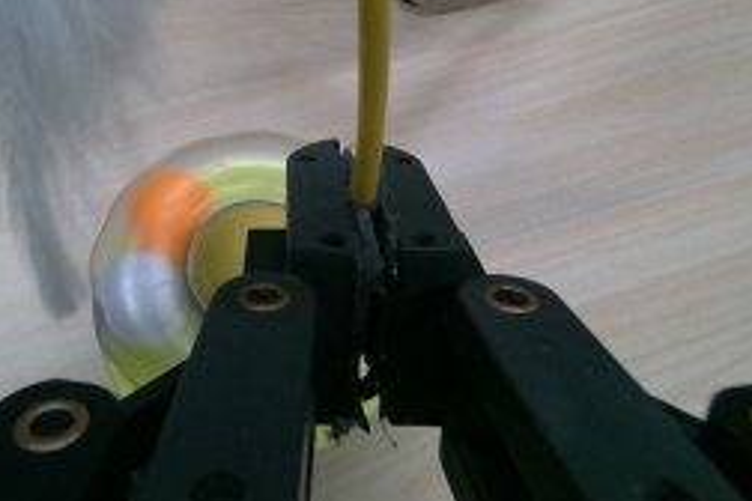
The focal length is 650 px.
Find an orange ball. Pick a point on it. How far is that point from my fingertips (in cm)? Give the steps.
Where the fingertips would meet: at (347, 207), depth ≈ 11.4 cm
Orange ball: at (171, 204), depth ≈ 17.0 cm
Forward = object depth - fingertip depth = 17.0 - 11.4 = 5.6 cm
Right of the fingertips ≈ -4.1 cm
Down from the fingertips ≈ 0.3 cm
Total distance = sqrt(forward^2 + right^2 + down^2) = sqrt(5.6^2 + (-4.1)^2 + 0.3^2) = 6.9 cm
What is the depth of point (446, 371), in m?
0.083
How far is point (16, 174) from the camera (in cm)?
23.6
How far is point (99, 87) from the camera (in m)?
0.258
